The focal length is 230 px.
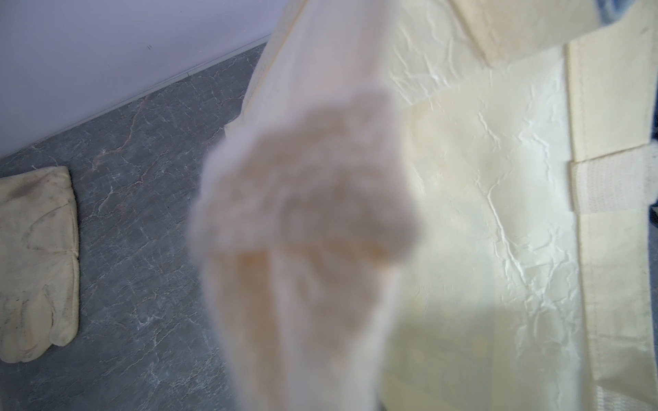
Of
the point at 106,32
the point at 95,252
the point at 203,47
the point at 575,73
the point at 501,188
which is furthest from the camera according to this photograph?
the point at 203,47

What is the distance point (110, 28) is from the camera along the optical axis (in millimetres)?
308

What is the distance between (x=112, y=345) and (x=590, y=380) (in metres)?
0.539

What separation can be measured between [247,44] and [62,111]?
310 mm

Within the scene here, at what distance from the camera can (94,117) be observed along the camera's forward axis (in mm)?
376

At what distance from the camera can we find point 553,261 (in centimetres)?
17.1

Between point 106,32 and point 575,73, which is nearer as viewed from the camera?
point 575,73

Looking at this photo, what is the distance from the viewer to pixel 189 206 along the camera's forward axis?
345 millimetres

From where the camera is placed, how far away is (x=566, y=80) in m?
0.134

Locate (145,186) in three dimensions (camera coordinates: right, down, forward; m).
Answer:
(-0.284, -0.023, 0.353)

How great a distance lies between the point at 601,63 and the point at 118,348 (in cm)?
54.2

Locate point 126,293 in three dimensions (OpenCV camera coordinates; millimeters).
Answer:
(-290, 121, 326)

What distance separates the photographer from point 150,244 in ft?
1.106

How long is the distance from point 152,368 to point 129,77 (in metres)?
0.410

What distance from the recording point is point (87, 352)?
31.4 cm

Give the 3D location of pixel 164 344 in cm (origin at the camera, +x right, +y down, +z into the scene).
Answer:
(-22.6, 18.1, 31.3)

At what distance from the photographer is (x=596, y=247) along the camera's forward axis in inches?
6.37

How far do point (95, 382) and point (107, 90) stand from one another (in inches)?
15.81

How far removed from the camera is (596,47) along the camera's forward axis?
12.2cm

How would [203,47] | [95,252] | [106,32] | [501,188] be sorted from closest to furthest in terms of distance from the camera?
[501,188]
[106,32]
[95,252]
[203,47]

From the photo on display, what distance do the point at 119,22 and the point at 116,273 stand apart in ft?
1.060

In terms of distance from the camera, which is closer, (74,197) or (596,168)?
(596,168)
